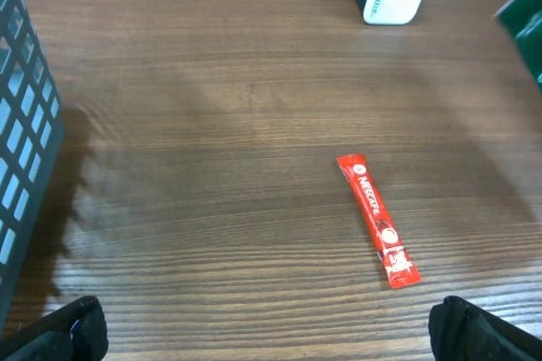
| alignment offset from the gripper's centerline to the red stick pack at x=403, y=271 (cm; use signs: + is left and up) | (-12.9, -15.0) |
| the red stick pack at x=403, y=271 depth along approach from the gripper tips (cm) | 20.4 |
